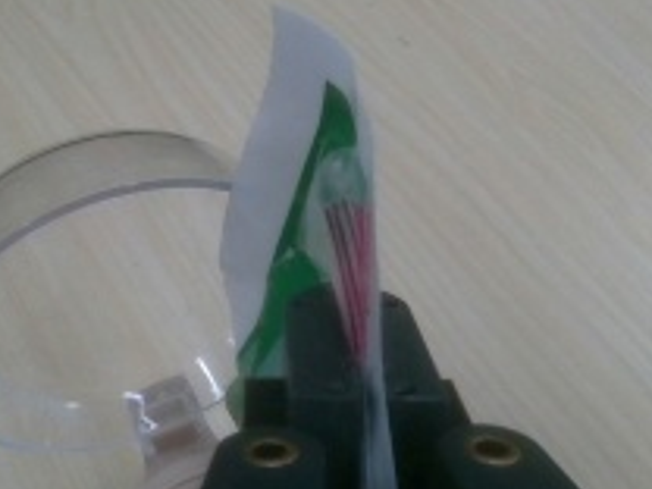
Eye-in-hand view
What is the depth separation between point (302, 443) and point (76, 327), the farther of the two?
21 cm
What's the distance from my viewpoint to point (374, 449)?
8 cm
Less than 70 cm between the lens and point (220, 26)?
Yep
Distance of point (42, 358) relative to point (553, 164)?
26 cm
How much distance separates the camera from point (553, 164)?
35 cm
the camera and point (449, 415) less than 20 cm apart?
Yep
